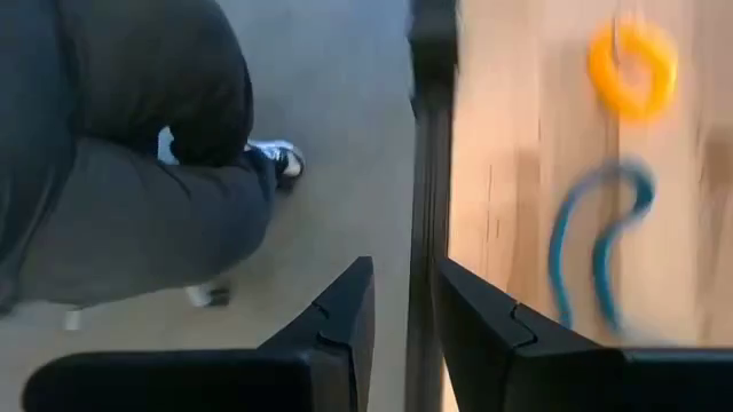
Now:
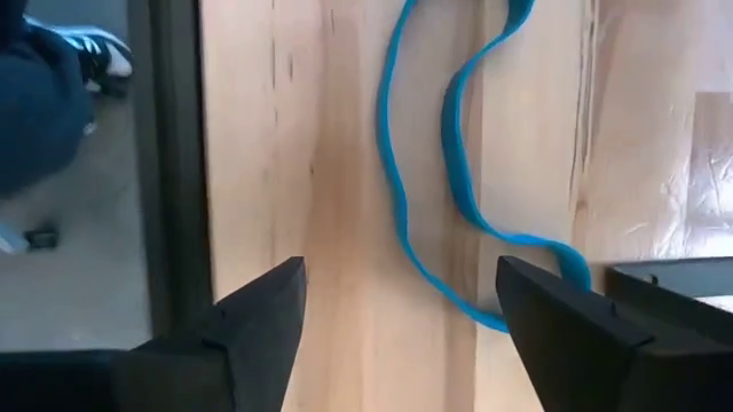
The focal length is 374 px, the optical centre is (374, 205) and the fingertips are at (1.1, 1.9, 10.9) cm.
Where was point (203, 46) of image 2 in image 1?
[449, 217]
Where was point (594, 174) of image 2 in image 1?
[713, 306]
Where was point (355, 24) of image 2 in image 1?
[536, 204]
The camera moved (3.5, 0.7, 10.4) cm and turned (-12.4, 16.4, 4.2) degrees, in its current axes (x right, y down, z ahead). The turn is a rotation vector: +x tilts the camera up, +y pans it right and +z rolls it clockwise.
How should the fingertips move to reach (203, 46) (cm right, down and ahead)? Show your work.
Same point in image 1: (449, 217)
Lens distortion: small
Without the rotation = (449, 217) rotated by (12.4, -16.4, -4.2) degrees = (339, 134)
Disparity in x = 339 - 203 = 136 px
Pixels from centre = 339 - 374 = -35 px
Depth = (focal length * move right - pixels from centre * move ahead) / disparity = (374 * 3.5 - (-35) * 10.4) / 136 = (1309 - (-364)) / 136 = 1673 / 136 = 12.3 cm
Right of the camera = (x - centre x) * depth / focal length = (203 - 374) * 12.3 / 374 = -5.6 cm
Down from the camera = (y - centre y) * depth / focal length = (46 - 205) * 12.3 / 374 = -5.2 cm
From the fingertips = (right, down, depth) - fingertips = (-5.6, -5.2, 12.3) - (1.1, 1.9, 10.9) = (-6.7, -7.1, 1.4) cm
Would closing now pinch that exact spot? no
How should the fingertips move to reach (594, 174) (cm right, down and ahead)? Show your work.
Same point in image 1: (713, 306)
Lens distortion: too large to triangulate
Depth ~ 14.3 cm
Right of the camera = (x - centre x) * depth / focal length = (594 - 374) * 14.3 / 374 = 8.4 cm
Down from the camera = (y - centre y) * depth / focal length = (174 - 205) * 14.3 / 374 = -1.2 cm
From the fingertips = (right, down, depth) - fingertips = (8.4, -1.2, 14.3) - (1.1, 1.9, 10.9) = (7.3, -3.1, 3.4) cm
Would closing now pinch that exact spot? no
